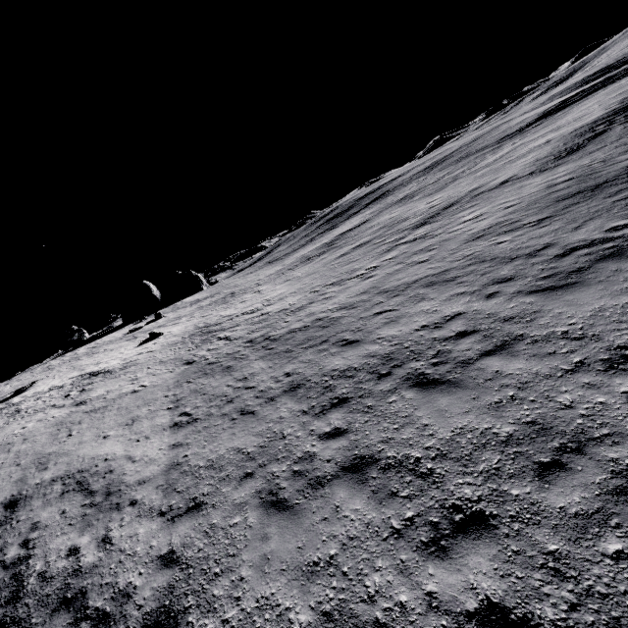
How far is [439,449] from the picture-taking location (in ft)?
18.0

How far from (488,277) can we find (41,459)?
59.7ft

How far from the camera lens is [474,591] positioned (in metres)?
3.67

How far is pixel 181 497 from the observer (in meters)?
7.64

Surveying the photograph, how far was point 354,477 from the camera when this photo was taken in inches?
231

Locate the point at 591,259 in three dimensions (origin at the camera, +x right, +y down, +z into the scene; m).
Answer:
(7.26, -1.43, 8.22)

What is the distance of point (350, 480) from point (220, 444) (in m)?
4.54

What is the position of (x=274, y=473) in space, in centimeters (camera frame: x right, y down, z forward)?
(-88, 352, 694)

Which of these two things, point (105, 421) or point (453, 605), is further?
point (105, 421)

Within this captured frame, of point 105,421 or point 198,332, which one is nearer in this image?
point 105,421

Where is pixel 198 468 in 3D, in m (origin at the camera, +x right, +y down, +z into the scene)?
(-3.07, 4.11, 8.35)

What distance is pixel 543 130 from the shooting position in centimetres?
2948

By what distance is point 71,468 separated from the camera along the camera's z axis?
11.1 metres

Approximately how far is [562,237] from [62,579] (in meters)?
16.0

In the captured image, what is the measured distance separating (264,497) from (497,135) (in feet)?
181

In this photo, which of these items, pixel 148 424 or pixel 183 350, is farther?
pixel 183 350

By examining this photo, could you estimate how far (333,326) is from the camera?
511 inches

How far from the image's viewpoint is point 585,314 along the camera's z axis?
6.64 m

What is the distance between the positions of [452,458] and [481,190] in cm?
2225

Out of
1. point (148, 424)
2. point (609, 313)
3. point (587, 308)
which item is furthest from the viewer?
point (148, 424)

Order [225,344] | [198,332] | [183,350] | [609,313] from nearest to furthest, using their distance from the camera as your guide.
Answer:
[609,313] < [225,344] < [183,350] < [198,332]

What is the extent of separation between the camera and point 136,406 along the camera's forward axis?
46.7 ft

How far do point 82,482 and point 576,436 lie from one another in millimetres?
13013
